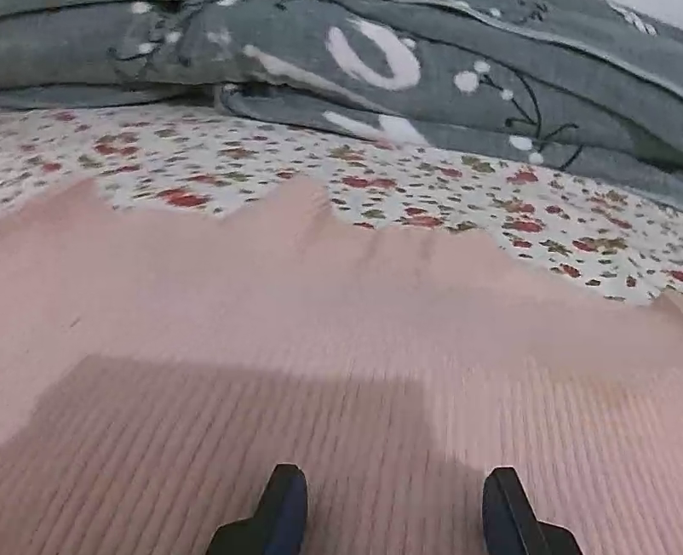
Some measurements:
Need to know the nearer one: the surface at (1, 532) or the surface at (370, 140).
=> surface at (1, 532)
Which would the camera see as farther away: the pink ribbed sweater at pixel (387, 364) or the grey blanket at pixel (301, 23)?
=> grey blanket
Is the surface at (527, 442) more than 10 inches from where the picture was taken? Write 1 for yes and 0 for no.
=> 0
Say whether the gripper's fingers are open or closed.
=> Open
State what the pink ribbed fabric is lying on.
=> The pink ribbed fabric is lying on a white cloth with a floral print.
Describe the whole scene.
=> A pink ribbed piece of fabric is spread out in front of the gripper, with its wavy edge lying over a white cloth with a red and green floral print. Behind it is a thick grey textile with white and dark plant-like patterns. Two dark gripper fingers show at the bottom, and a shadow falls across the pink fabric.
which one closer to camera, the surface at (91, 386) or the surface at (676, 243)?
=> surface at (91, 386)
